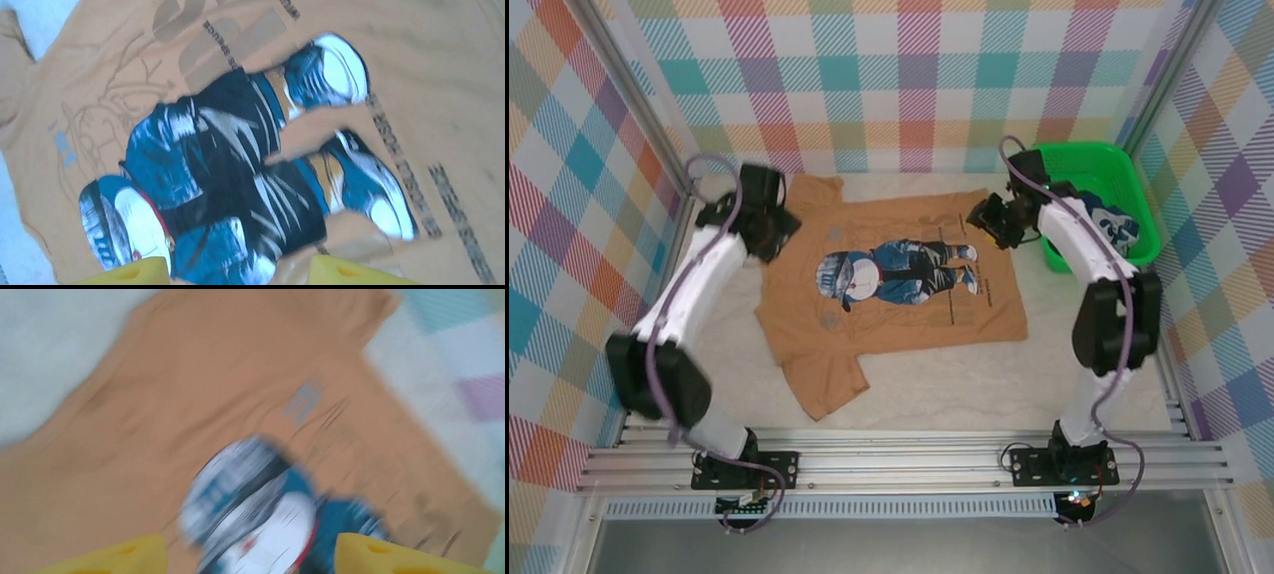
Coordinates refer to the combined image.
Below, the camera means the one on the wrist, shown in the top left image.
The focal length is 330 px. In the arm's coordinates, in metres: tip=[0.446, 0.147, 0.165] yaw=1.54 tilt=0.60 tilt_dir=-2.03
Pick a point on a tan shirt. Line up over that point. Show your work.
Tan shirt: pixel (371, 28)
Going straight down, the gripper lands at: (358, 157)
Error right in the image ≈ 0.004 m
Error up in the image ≈ 0.080 m
Image right, in the arm's axes = (cos(yaw), sin(yaw)) = (cos(1.54), sin(1.54)) = (0.031, 1.000)
Image up, in the arm's axes = (-sin(yaw), cos(yaw)) = (-1.000, 0.031)
Move = error right · image right + error up · image up = 0.004 · (0.031, 1.000) + 0.080 · (-1.000, 0.031) = (-0.080, 0.006) m
Target = tip + move = (0.446, 0.147) + (-0.080, 0.006) = (0.366, 0.153) m
Length of the move = √((-0.080)² + 0.006²) = 0.080 m
Lined up to begin with (within 0.02 m)? 0.080 ≥ 0.02, so no
